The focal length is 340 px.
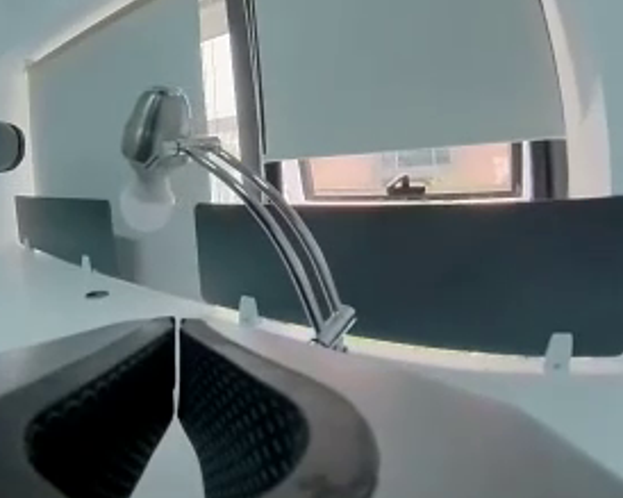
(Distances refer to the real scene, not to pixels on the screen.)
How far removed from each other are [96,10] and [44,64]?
1.751ft

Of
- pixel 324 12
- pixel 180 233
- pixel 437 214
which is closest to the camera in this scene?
pixel 437 214

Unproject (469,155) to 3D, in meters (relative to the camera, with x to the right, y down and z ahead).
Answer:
(0.487, -0.257, 1.045)

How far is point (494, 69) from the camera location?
0.670 m

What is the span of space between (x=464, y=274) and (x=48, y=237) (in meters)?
1.314

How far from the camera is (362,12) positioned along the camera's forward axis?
0.719 metres

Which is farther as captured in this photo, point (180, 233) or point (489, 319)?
point (180, 233)

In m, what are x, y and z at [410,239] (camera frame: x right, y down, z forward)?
(0.157, -0.012, 0.577)

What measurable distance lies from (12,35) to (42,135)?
0.547 metres

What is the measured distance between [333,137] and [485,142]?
34.0 cm

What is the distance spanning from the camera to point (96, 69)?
994 mm

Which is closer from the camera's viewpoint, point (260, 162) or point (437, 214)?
point (437, 214)

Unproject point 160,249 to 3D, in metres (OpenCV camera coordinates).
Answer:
(-0.477, 0.015, 1.045)

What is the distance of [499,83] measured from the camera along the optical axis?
2.217ft

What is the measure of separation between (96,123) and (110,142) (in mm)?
115

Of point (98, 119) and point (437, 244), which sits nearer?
point (437, 244)

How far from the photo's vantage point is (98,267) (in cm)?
96.4

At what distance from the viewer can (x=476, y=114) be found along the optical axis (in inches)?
27.89

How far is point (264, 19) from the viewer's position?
79.8 centimetres

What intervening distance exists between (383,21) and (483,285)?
0.591 m

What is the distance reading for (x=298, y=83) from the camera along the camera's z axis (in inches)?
32.26

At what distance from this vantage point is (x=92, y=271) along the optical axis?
99.0 centimetres

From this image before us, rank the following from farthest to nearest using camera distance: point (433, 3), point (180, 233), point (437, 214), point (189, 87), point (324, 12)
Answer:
point (180, 233) → point (189, 87) → point (324, 12) → point (433, 3) → point (437, 214)
